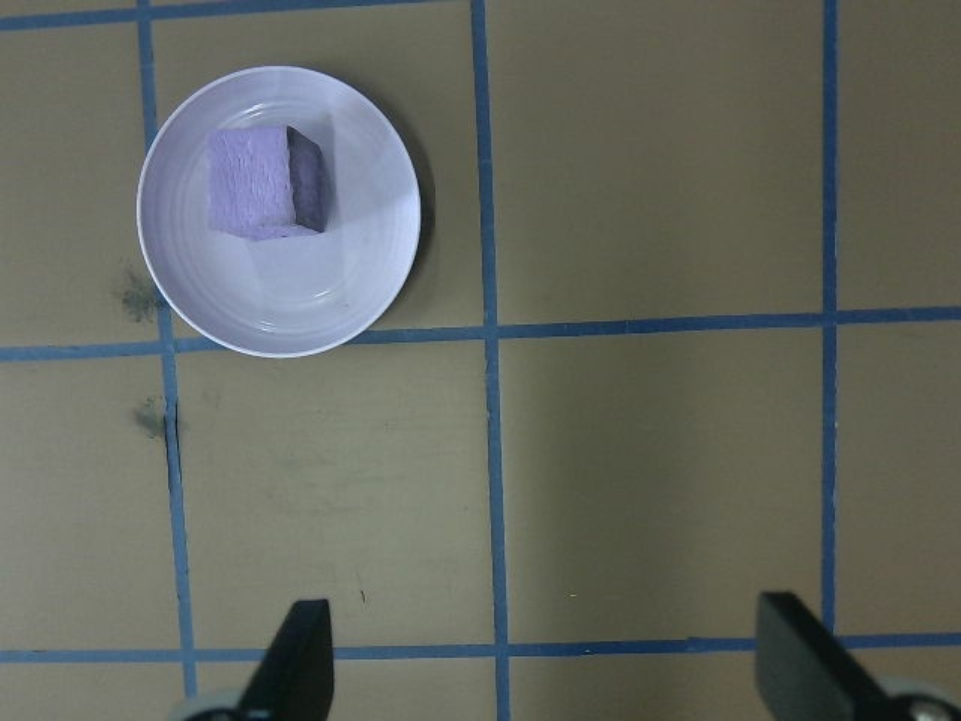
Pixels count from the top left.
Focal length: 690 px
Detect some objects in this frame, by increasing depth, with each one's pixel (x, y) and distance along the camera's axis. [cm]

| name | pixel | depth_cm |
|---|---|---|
| purple block | [265, 182] | 44.4 |
| white plate | [301, 296] | 50.7 |

